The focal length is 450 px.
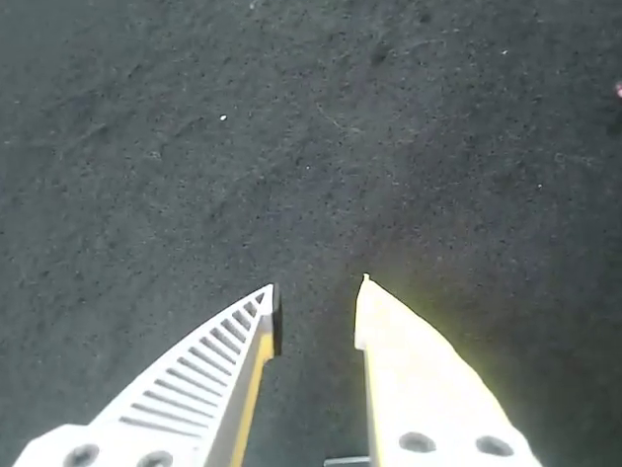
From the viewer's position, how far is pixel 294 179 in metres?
0.162

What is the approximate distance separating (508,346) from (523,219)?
4.1 cm

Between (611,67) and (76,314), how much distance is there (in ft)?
0.683

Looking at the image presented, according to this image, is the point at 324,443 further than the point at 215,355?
Yes

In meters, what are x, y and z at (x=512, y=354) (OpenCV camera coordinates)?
(0.065, 0.039, 0.147)

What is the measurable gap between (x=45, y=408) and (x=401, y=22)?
0.192 metres

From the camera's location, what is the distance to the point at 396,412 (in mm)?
81

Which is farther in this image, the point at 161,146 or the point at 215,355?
the point at 161,146

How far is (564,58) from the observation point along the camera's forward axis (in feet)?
0.508

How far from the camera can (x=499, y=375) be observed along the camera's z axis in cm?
14.7

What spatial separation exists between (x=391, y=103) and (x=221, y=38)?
70 mm

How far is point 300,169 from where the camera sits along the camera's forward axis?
0.533ft

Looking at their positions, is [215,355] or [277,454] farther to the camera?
[277,454]

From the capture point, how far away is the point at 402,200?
0.513ft

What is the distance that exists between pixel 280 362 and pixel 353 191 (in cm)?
6.5

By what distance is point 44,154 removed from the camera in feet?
0.579

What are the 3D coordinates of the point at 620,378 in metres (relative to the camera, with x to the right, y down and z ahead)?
(0.096, 0.045, 0.142)

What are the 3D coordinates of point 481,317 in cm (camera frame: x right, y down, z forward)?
(5.6, 2.7, 14.9)

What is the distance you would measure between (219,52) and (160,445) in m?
0.144

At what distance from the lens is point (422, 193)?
15.6 centimetres

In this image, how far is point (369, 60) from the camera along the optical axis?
163 mm
